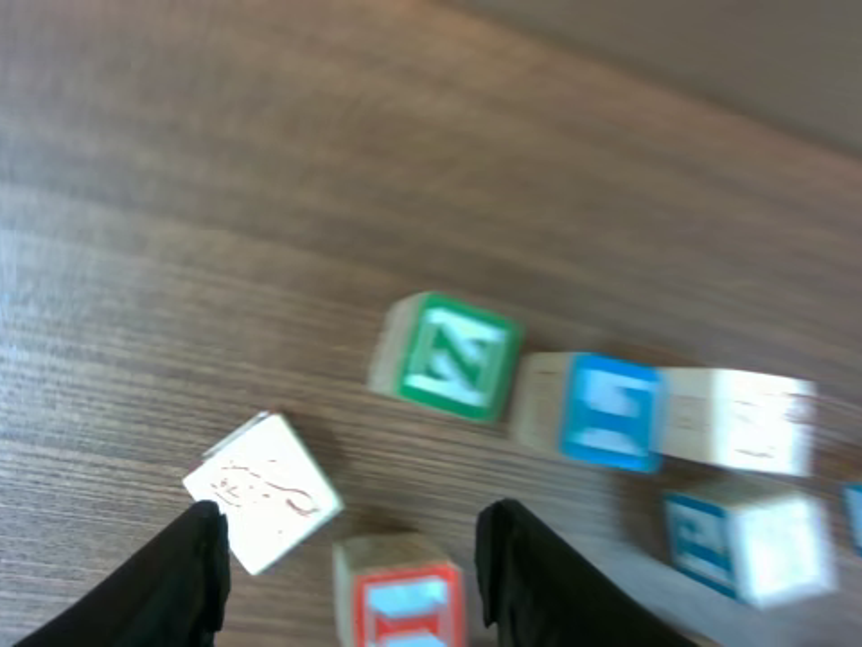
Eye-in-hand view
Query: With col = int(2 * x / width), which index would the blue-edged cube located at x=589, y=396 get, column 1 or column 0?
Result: column 1
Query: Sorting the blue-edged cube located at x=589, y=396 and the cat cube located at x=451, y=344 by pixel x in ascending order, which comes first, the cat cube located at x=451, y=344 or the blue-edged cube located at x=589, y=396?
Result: the cat cube
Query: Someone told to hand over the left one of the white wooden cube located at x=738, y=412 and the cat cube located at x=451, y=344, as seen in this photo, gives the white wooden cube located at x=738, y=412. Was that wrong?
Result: yes
